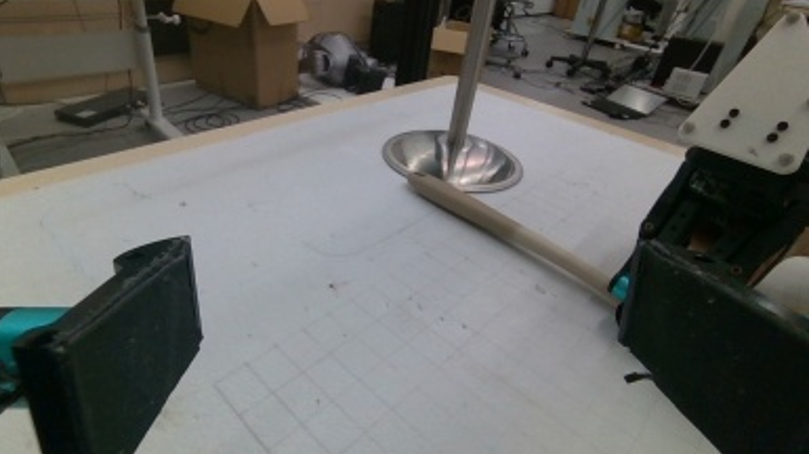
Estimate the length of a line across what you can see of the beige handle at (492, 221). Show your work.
Physical size ~ 18.9 cm
Endpoints: (409, 174), (606, 286)
Size in pixels = sqrt((606 - 409)**2 + (286 - 174)**2) = 227 px
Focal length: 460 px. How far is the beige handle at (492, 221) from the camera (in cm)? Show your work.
Distance = focal length * physical size / size in pixels = 460 * 18.9 / 227 = 38.3 cm
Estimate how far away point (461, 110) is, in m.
0.46
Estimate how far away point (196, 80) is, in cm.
242.5
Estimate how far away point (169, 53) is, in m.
2.33
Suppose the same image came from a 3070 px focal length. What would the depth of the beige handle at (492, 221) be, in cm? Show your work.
Distance = focal length * physical size / size in pixels = 3070 * 18.9 / 227 = 255.6 cm
